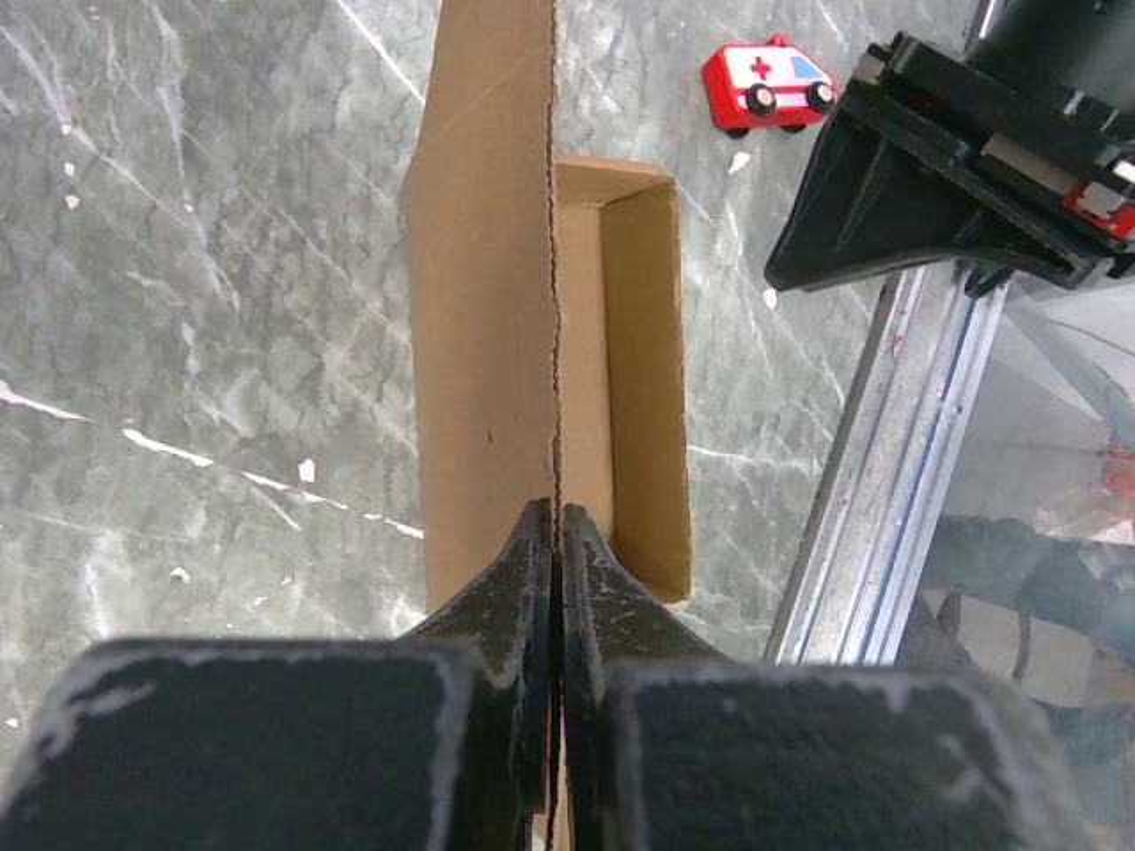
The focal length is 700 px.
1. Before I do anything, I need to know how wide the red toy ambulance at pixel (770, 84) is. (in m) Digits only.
0.039
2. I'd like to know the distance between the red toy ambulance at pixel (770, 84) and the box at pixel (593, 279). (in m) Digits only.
0.133
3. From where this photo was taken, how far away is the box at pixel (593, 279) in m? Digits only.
0.316
